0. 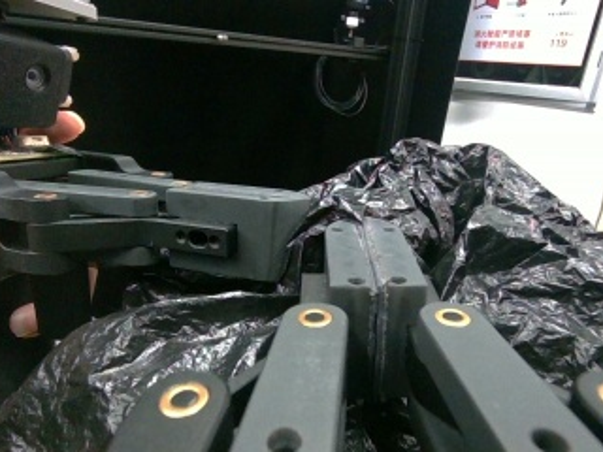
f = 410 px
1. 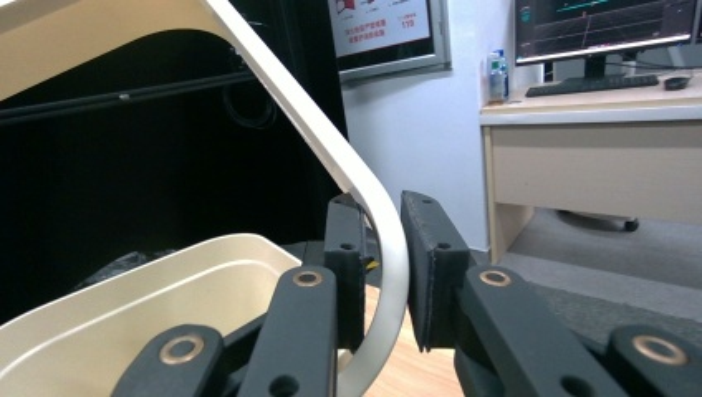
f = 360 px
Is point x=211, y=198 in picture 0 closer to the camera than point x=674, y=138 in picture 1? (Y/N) Y.
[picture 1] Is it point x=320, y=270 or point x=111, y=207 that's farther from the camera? point x=111, y=207
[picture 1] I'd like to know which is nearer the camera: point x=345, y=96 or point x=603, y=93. point x=603, y=93
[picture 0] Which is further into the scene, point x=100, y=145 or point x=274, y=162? point x=274, y=162
